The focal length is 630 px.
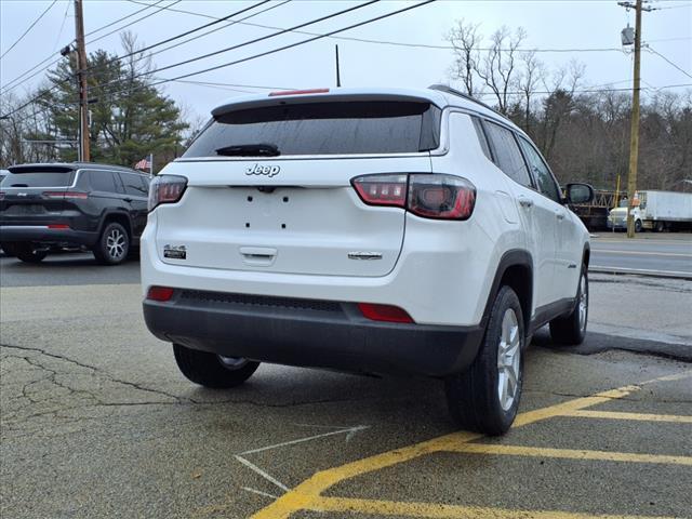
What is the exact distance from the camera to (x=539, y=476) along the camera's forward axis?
3025 millimetres

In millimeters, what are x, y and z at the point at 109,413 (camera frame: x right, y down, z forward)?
(-1456, 950, 3902)

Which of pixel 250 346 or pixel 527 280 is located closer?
pixel 250 346

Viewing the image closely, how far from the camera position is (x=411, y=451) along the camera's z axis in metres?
3.32

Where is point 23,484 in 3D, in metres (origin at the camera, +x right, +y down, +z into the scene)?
(-1.51, 1.05, 2.95)

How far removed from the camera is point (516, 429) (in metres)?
3.65

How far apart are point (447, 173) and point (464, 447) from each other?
1.47m

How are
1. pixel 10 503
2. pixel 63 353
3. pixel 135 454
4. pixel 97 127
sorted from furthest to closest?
pixel 97 127
pixel 63 353
pixel 135 454
pixel 10 503

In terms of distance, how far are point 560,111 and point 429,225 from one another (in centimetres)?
6317

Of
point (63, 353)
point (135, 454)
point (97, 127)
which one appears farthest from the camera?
point (97, 127)

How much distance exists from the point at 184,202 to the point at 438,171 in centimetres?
140

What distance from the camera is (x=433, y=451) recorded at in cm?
331

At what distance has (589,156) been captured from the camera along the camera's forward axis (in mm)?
60094

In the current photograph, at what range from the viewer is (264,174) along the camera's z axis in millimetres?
3158

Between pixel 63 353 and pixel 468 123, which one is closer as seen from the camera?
pixel 468 123

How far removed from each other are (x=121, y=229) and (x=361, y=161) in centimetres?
1006

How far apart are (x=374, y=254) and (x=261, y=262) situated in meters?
0.61

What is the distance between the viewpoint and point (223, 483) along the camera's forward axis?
9.64 feet

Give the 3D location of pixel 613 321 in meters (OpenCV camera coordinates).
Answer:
(3.04, 0.71, 7.20)

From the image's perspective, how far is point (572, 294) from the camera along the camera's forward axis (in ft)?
17.5

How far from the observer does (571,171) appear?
60.6 m

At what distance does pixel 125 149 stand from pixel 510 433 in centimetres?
4787

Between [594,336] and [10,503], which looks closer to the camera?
[10,503]
